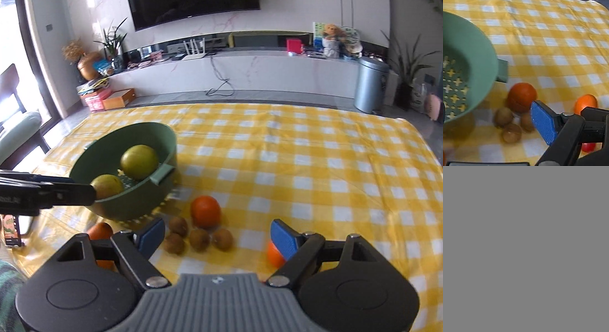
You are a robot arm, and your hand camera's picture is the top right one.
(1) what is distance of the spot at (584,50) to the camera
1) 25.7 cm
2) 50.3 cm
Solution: 2) 50.3 cm
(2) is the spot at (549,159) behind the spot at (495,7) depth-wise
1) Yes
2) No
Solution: 2) No
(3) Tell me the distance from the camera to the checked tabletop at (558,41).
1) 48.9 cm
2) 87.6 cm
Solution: 1) 48.9 cm
